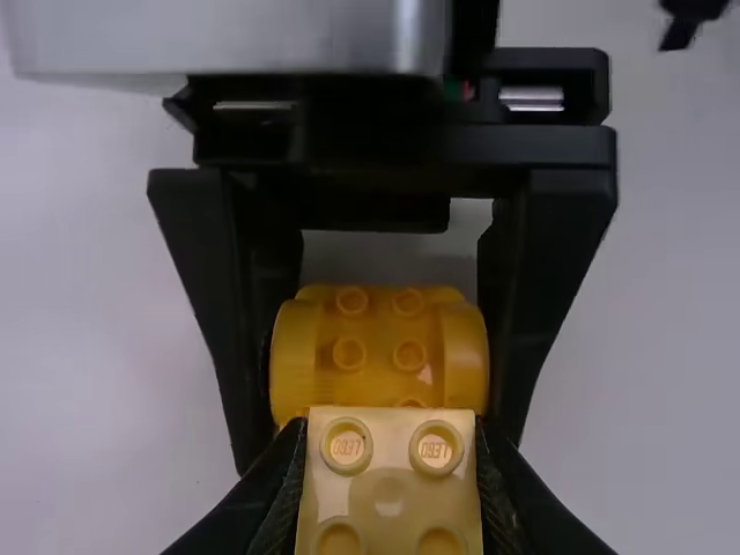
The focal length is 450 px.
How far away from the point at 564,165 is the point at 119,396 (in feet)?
0.46

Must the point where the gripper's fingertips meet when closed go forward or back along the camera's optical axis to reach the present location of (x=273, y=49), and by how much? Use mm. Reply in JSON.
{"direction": "back", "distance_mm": 54}

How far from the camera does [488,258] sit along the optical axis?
13.9 centimetres

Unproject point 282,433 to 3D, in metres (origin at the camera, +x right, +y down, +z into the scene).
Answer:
(-0.018, 0.028, 0.084)

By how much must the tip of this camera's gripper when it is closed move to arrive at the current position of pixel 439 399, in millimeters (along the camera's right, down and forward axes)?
(15, -5, 20)

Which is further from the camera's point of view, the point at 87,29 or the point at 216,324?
the point at 216,324

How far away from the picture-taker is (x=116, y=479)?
4.96 inches

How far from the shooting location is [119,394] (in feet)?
0.46

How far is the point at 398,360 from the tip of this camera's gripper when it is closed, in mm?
28

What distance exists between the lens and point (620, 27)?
0.26 m

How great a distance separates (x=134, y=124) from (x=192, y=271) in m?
0.15

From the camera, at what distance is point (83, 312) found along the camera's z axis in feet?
0.50

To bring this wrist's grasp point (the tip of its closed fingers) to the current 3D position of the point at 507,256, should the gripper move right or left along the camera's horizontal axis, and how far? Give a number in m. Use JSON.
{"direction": "right", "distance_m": 0.028}

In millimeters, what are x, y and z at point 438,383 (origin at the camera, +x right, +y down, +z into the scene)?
(15, 26, 116)

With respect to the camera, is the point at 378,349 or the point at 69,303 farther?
the point at 69,303

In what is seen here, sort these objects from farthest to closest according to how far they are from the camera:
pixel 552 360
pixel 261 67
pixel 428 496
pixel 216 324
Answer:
pixel 552 360, pixel 216 324, pixel 428 496, pixel 261 67

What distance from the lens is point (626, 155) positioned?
8.02 inches

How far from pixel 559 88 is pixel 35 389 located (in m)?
0.17

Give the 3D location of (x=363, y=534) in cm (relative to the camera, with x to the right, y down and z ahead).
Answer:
(-0.3, 4.5, 7.9)

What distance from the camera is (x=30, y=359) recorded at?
14.4 centimetres

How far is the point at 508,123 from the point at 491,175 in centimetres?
1.1

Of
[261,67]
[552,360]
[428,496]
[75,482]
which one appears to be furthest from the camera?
[552,360]

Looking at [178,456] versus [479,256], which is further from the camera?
[479,256]

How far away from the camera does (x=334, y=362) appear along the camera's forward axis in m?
0.12

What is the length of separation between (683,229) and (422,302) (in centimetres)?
12.7

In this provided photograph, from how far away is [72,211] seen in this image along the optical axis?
0.18 meters

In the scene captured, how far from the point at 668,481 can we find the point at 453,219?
0.365 feet
